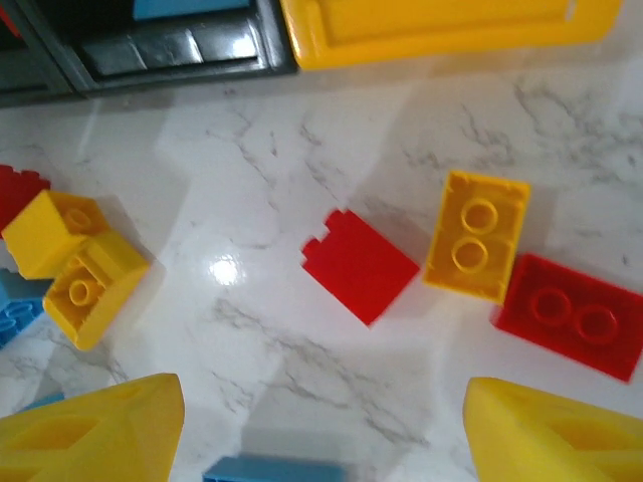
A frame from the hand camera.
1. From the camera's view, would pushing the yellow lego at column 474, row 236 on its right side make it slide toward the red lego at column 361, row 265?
yes
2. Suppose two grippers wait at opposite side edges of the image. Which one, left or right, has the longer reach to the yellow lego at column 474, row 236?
left
